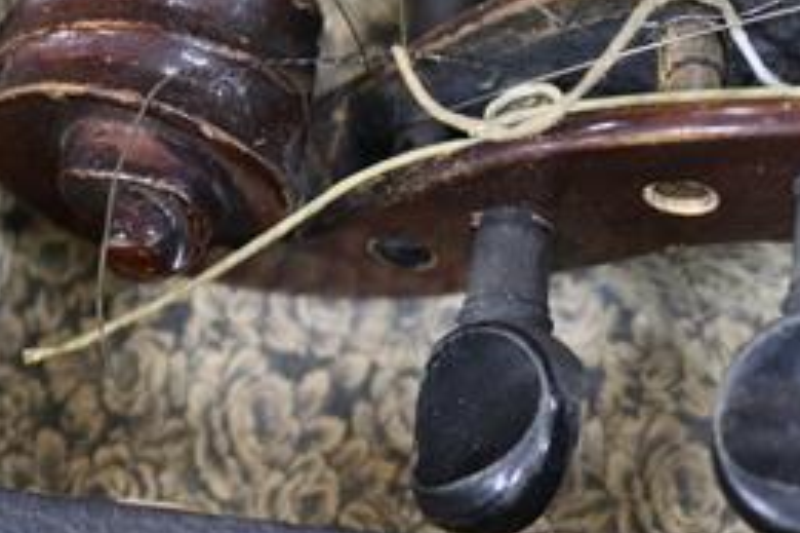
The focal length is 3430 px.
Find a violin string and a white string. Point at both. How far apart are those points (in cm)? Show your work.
Violin string: pixel (752, 20), depth ≈ 35.9 cm
White string: pixel (558, 103), depth ≈ 35.5 cm
Offset in the image plane ≈ 2.2 cm
Depth offset = 35.9 - 35.5 = 0.4 cm
Straight-line distance = sqrt(offset in the image plane^2 + depth offset^2) = sqrt(2.2^2 + 0.4^2) = 2.2 cm
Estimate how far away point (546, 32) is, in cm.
36.8
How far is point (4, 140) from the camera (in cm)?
38.5
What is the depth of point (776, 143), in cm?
34.8
